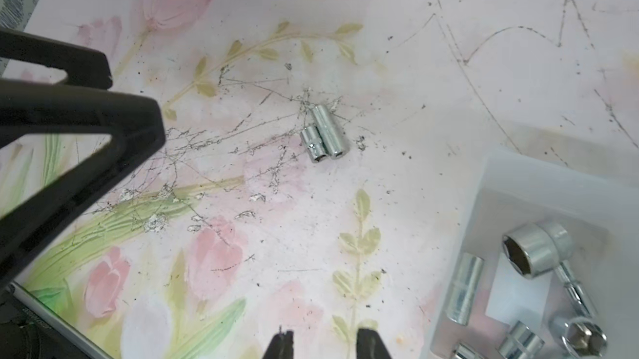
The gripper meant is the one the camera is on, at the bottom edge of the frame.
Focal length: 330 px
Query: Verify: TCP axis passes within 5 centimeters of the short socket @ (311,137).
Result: yep
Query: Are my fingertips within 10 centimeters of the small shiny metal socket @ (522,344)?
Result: nope
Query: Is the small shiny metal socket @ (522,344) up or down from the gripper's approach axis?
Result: You'd move down.
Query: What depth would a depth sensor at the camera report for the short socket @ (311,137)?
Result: Somewhere near 30.0 centimeters.
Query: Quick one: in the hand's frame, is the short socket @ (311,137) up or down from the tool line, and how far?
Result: Move 2.7 centimeters down.
